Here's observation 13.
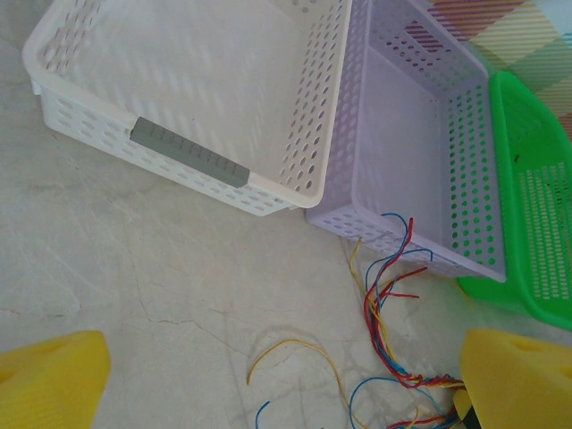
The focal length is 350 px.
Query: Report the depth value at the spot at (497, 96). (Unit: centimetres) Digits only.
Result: 49.6
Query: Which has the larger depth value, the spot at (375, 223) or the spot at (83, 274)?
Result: spot at (375, 223)
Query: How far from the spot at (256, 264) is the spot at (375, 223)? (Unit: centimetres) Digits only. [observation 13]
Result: 11.4
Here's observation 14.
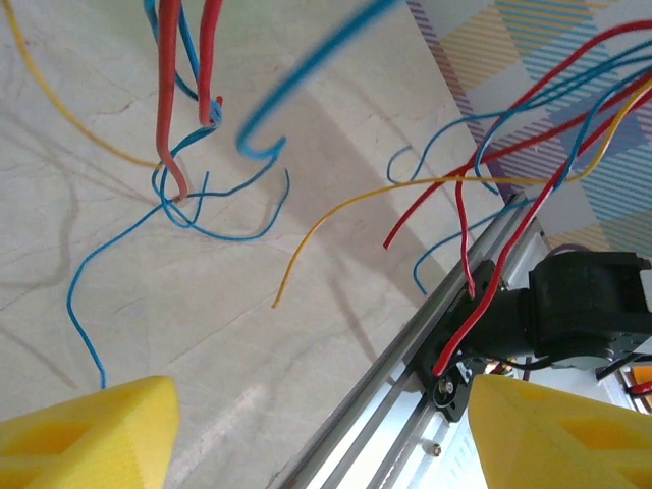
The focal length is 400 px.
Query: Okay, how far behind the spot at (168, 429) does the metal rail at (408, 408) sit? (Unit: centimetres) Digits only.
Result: 23.4
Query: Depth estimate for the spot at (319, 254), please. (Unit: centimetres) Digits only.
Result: 30.6
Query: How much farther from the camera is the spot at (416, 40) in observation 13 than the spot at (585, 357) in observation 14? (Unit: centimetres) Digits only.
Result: 20.5
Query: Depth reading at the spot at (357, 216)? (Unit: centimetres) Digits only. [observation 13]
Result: 31.9
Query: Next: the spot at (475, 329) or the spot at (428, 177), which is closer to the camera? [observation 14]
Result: spot at (475, 329)
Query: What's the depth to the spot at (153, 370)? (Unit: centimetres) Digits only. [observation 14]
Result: 20.7
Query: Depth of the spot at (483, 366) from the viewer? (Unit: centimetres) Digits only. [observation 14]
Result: 39.0
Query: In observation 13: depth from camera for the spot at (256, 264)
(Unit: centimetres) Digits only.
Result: 32.5
